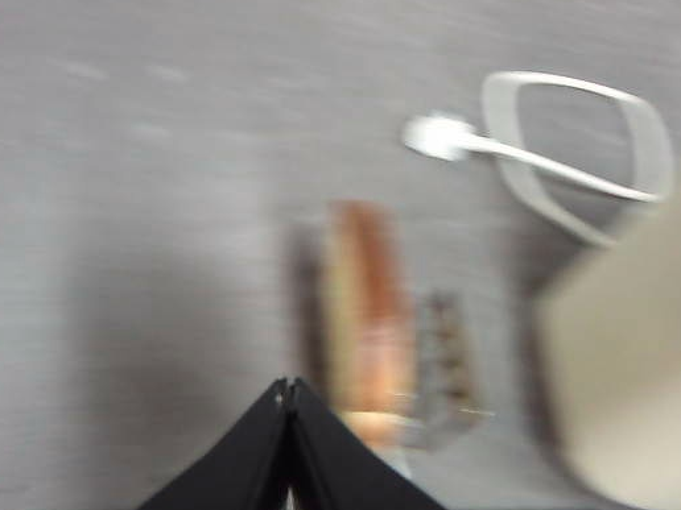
- How far is the bread at (364, 309) from where the fingertips are?
- Distance is 12.4 cm.
- Along the gripper's axis, how far is the toaster at (628, 357) ahead of the jaws?
- Estimated 17.0 cm.
- Left or right: where is the toaster at (628, 357) relative to the jaws?
- The answer is right.
